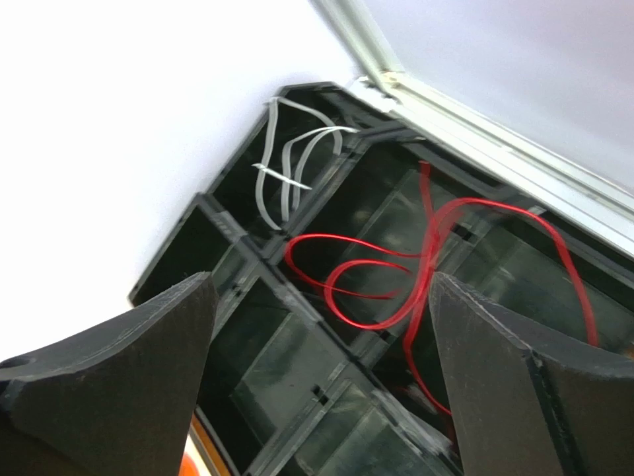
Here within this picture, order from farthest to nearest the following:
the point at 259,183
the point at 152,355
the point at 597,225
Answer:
the point at 259,183 > the point at 597,225 > the point at 152,355

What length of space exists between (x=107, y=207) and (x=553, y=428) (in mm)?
431

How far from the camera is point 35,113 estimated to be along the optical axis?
33.5 centimetres

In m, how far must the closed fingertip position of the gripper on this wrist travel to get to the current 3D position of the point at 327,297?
0.214

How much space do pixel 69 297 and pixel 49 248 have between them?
0.231ft

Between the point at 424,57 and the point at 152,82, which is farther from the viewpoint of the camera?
the point at 424,57

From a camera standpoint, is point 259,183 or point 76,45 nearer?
point 76,45

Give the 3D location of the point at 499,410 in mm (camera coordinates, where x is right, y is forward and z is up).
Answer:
(39, 89, -36)

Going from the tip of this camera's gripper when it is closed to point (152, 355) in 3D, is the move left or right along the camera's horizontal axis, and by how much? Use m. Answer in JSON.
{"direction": "left", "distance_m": 0.039}

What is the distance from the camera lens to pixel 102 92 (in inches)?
14.02

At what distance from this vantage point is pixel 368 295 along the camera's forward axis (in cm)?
40.1

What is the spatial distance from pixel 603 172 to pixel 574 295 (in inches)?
4.53

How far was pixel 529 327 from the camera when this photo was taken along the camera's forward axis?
9.3 cm

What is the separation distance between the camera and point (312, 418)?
1.007 feet

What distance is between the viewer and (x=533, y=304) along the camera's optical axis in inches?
12.91

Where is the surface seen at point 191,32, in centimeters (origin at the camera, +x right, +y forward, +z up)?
(-11.0, 37.1, 18.0)

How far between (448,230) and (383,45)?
0.259 meters

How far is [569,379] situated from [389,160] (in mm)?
364

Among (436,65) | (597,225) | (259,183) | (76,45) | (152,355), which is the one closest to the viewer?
(152,355)

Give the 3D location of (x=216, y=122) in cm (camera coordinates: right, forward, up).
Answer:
(-10.3, 43.9, 11.9)

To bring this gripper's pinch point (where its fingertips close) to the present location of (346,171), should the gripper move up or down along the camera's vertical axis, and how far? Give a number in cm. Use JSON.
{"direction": "up", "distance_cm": 7.4}

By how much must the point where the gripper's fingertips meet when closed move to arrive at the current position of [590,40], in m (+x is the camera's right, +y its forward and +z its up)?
(0.148, 0.079, 0.125)

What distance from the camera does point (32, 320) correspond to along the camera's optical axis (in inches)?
17.38

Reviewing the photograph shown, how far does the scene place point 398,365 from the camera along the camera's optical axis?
0.318 m

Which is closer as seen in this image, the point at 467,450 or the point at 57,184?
the point at 467,450

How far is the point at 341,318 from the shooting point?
32.7 cm

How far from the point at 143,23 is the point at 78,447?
360 mm
